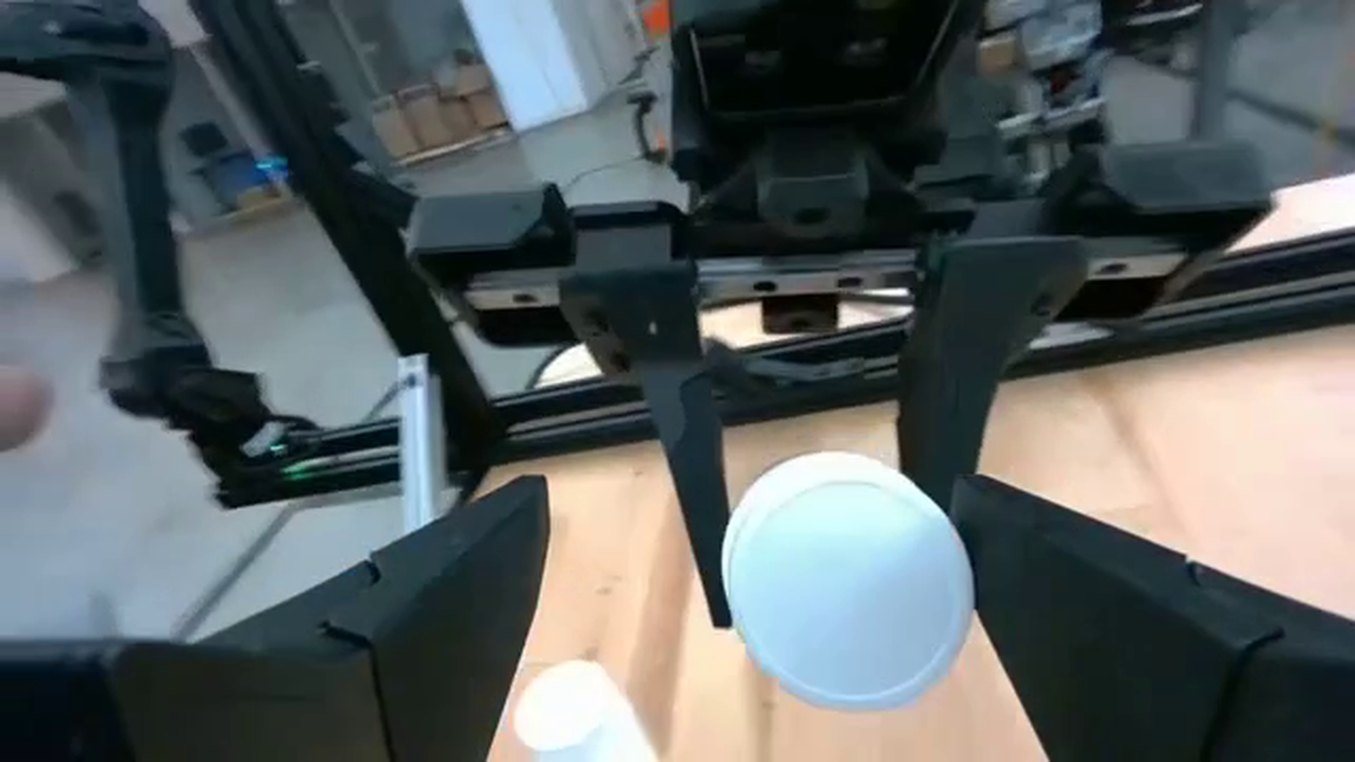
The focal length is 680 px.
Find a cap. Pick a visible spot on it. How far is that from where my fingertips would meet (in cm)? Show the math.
Where the fingertips would meet: at (746, 499), depth ≈ 10.9 cm
Cap: at (850, 576), depth ≈ 9.9 cm
Ahead = object depth − fingertip depth = 9.9 − 10.9 = -1.0 cm
Right of the fingertips ≈ 1.4 cm
Down from the fingertips ≈ 1.0 cm
Distance = √(ahead² + right² + down²) = √((-1.0)² + 1.4² + 1.0²) = 2.0 cm
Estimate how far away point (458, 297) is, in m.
0.17
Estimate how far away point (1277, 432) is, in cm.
33.4
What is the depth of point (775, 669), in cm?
10.1
